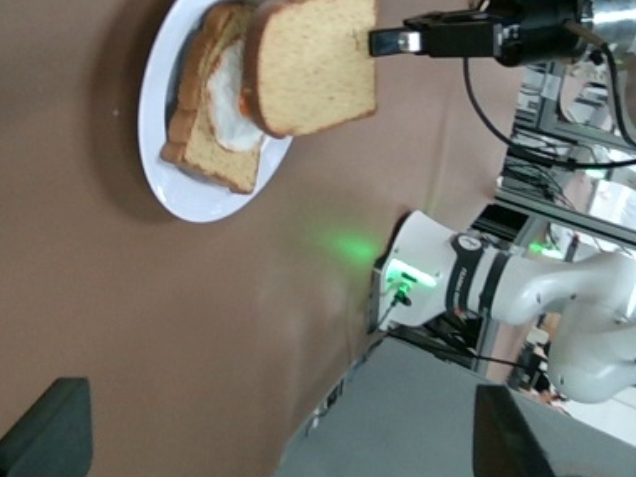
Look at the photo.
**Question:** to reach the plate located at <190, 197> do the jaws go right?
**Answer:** No.

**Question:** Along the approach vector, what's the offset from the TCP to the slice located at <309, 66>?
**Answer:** ~14.6 inches.

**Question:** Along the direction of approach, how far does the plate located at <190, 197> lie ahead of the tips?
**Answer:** ~13.7 inches.

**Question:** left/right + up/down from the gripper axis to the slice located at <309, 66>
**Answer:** 0.1 inches to the left, 4.5 inches up.

